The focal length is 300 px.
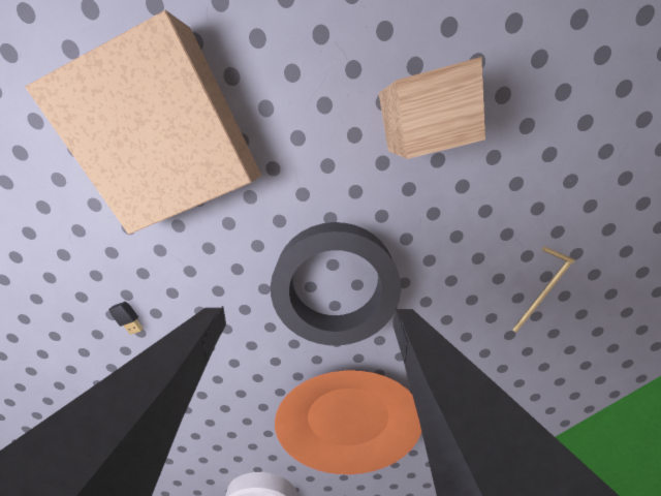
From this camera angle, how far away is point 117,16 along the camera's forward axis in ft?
0.625

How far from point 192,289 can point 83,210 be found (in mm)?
106

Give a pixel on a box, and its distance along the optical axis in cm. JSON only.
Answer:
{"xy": [148, 123], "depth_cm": 18.4}

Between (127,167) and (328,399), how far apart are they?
10.89 inches

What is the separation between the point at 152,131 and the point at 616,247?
369 millimetres

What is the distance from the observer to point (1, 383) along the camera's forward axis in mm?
309

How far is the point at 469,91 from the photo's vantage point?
154 millimetres

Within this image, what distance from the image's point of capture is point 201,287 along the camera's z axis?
0.266 metres

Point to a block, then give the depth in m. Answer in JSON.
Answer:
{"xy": [434, 110], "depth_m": 0.157}

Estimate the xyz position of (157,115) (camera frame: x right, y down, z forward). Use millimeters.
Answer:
(-107, -82, 182)

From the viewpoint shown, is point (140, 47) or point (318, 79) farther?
point (318, 79)

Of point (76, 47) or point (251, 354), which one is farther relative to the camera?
point (251, 354)

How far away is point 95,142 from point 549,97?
1.010 ft

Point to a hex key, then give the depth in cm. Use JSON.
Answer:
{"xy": [548, 285], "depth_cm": 26.3}

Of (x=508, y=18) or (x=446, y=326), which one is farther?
(x=446, y=326)

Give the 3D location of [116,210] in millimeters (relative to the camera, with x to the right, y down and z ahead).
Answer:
(-149, -26, 205)

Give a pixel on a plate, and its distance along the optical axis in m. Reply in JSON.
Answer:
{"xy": [348, 423], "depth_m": 0.326}

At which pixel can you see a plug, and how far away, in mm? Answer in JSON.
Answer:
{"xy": [126, 317], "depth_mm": 267}

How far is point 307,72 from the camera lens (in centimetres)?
20.3

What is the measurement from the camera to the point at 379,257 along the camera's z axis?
229mm

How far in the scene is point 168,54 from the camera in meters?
0.170

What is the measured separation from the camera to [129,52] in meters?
0.170
